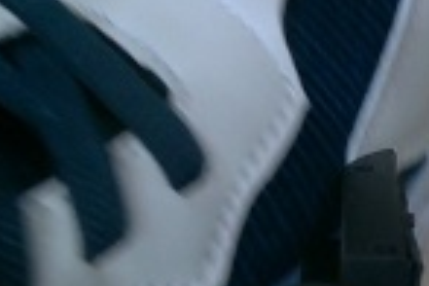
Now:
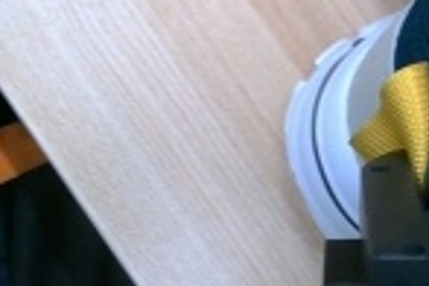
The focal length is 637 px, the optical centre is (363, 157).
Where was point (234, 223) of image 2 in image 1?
out of view
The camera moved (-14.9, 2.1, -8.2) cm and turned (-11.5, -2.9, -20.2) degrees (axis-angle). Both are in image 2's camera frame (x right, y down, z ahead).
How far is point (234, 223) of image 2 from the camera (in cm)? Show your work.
Same point in image 1: out of view, so can't triangulate
Depth by eye ≈ 20.5 cm
